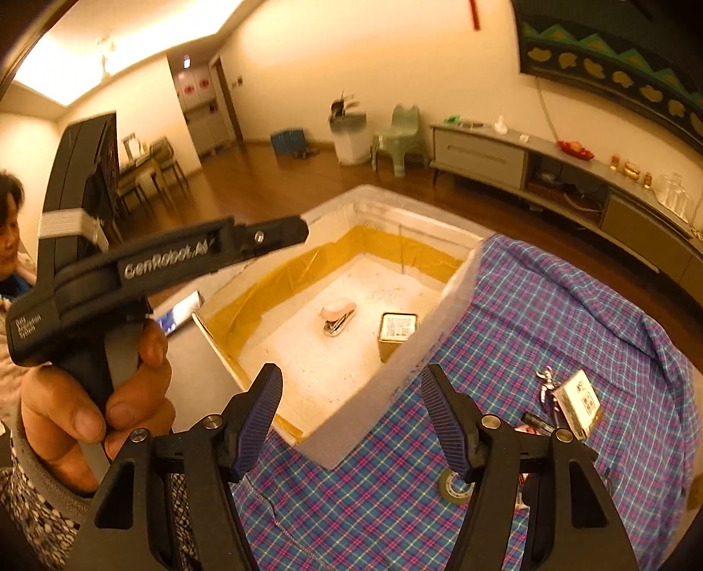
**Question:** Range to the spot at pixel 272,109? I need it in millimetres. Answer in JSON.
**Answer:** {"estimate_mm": 2991}

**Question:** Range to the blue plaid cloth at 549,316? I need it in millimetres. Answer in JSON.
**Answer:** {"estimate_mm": 339}

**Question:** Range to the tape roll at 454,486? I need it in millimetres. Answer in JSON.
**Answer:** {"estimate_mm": 218}

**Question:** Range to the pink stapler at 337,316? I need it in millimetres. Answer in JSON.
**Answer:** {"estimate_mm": 373}

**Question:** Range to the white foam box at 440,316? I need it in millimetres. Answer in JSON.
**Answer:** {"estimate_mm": 263}

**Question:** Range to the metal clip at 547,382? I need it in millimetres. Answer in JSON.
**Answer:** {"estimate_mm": 267}

